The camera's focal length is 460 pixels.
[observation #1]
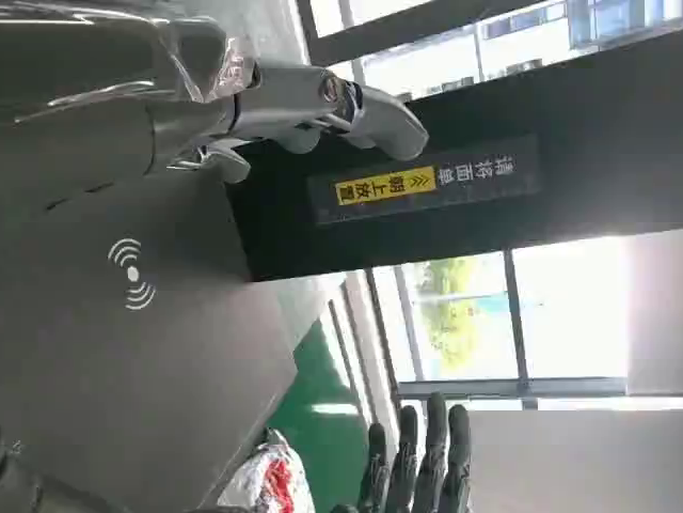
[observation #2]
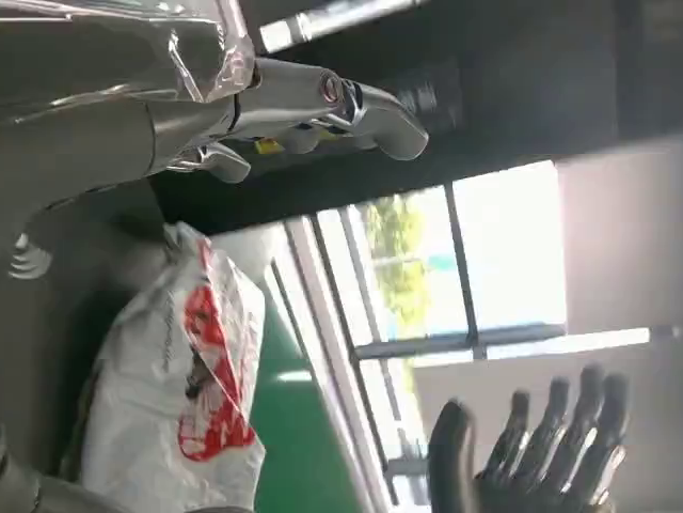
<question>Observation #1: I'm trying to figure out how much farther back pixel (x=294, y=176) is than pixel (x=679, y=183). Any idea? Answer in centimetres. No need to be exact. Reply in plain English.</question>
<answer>Subtracting the depth of pixel (x=679, y=183) from that of pixel (x=294, y=176) gives 10 cm.</answer>
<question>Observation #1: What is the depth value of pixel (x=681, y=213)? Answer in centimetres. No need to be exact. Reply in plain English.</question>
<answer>The distance between the lens and pixel (x=681, y=213) is 36 cm.</answer>
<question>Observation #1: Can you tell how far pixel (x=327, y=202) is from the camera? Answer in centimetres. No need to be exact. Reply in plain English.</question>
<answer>Pixel (x=327, y=202) sits 45 cm from the camera.</answer>
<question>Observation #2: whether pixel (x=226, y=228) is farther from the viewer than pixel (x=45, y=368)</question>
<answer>yes</answer>
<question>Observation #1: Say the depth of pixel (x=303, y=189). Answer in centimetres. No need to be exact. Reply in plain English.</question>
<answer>The z-distance from the camera to pixel (x=303, y=189) is 45 cm.</answer>
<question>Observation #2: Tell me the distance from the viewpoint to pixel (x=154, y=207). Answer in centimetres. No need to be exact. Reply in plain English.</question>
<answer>As far as I can tell, pixel (x=154, y=207) is 46 cm from the camera.</answer>
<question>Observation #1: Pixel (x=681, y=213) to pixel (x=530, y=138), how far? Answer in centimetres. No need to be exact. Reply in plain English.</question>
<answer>The actual distance between pixel (x=681, y=213) and pixel (x=530, y=138) is close to 12 cm.</answer>
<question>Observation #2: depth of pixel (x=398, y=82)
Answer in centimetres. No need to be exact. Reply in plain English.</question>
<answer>The distance between the lens and pixel (x=398, y=82) is 35 cm.</answer>
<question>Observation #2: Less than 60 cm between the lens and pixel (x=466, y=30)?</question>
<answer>yes</answer>
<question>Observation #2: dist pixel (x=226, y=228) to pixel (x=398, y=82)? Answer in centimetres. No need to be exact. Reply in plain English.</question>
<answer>The Euclidean distance from pixel (x=226, y=228) to pixel (x=398, y=82) measures 20 cm.</answer>
